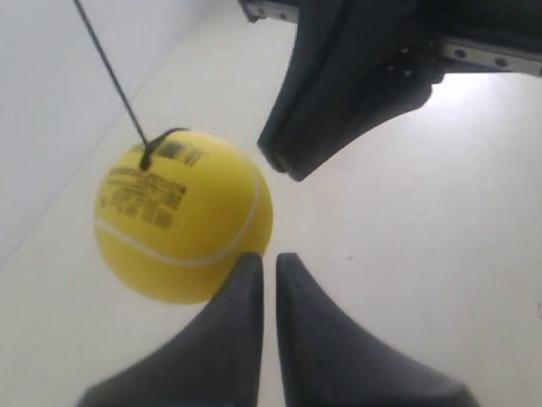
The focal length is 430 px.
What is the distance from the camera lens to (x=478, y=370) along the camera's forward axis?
24.8cm

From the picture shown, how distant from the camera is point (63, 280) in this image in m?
0.399

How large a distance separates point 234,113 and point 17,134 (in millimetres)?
236

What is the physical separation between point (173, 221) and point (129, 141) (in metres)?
0.460

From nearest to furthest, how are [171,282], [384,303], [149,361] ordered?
[149,361], [171,282], [384,303]

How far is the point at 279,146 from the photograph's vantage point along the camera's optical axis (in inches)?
5.68

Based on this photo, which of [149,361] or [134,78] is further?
[134,78]

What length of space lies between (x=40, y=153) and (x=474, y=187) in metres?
0.441

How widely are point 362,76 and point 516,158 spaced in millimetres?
265

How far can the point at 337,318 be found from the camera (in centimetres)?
8.2

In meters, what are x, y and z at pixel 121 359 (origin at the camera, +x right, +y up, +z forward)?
(-0.108, -0.113, 0.321)

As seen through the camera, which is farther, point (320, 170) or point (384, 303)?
point (320, 170)

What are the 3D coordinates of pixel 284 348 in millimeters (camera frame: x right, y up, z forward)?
(3, -30, 92)

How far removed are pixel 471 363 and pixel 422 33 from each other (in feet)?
0.639

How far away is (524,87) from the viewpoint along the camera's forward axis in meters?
0.406

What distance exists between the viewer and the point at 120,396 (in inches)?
2.14

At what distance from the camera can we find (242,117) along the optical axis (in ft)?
1.690

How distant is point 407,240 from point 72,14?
470mm

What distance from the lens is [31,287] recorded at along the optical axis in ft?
1.332

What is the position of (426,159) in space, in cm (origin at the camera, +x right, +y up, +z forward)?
(13.5, 3.8, 37.7)

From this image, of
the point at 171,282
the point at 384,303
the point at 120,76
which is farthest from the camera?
the point at 120,76

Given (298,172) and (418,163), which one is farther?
(418,163)

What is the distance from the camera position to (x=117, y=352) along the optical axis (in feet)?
1.070
